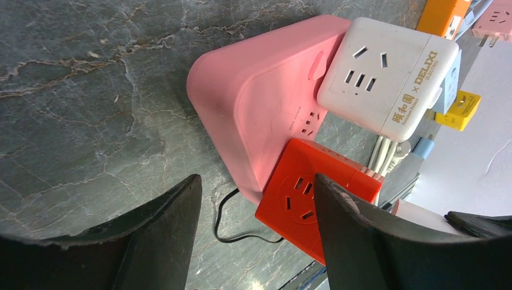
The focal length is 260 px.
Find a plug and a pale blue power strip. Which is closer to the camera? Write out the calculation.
Plug: at (393, 60), depth ~ 14.0 cm
Pale blue power strip: at (450, 81), depth ~ 43.0 cm
Depths: 14.0 < 43.0
Closer: plug
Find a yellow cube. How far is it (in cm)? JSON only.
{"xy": [457, 117], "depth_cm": 53.8}
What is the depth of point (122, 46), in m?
0.12
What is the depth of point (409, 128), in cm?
13.8
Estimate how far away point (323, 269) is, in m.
0.52
